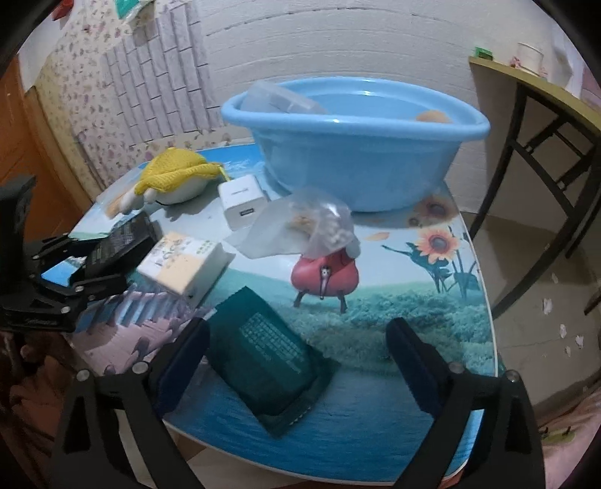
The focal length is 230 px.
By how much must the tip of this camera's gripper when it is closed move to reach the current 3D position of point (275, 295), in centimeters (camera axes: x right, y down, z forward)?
(-1.6, -0.9, 1.9)

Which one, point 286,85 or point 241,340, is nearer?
point 241,340

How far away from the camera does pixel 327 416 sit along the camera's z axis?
0.314 ft

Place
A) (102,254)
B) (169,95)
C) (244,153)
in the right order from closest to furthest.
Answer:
1. (102,254)
2. (244,153)
3. (169,95)

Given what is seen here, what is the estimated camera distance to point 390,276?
14.8 cm

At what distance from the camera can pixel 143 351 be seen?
0.411 ft

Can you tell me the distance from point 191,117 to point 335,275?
0.97 meters

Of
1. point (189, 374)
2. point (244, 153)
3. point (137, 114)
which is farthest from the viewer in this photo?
point (137, 114)

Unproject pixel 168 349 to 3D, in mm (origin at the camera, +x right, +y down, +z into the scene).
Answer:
(-52, 39, 77)

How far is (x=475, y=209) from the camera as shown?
2.594ft

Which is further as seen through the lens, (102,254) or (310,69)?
(310,69)

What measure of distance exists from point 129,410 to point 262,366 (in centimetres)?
7.7

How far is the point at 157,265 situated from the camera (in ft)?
0.49

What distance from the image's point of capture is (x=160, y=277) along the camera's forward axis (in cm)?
14.0

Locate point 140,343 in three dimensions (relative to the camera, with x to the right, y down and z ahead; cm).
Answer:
(-11.5, 6.6, 13.0)

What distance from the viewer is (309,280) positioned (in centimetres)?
15.4

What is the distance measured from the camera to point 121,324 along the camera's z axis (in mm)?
141

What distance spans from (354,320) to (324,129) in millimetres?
108

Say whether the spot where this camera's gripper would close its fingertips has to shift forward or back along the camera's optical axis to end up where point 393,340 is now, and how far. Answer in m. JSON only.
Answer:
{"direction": "back", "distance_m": 0.033}

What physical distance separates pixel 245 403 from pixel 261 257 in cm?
10.4

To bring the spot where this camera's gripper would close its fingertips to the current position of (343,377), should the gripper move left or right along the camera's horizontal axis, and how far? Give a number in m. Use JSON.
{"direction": "right", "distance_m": 0.023}

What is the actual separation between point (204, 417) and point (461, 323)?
165 millimetres

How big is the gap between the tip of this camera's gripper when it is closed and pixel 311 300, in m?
0.02

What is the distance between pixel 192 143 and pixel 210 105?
22.1cm

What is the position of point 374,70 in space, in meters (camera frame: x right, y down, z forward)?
(0.238, -0.568, 0.521)

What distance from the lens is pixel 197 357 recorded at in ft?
0.30

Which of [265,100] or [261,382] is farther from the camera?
[265,100]
